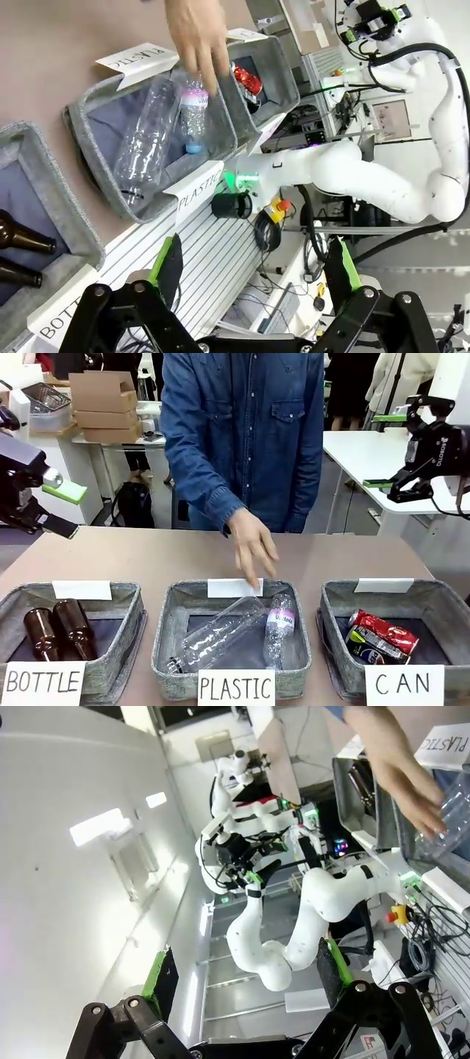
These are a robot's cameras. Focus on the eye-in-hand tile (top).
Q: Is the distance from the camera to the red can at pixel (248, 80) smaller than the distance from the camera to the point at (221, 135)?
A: No
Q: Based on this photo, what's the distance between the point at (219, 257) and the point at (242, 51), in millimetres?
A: Roughly 637 mm
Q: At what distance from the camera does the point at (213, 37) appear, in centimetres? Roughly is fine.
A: Roughly 35 cm
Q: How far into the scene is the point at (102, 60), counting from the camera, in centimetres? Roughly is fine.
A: Roughly 39 cm
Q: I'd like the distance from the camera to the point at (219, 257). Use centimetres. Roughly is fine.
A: Roughly 84 cm
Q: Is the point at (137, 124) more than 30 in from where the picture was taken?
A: No
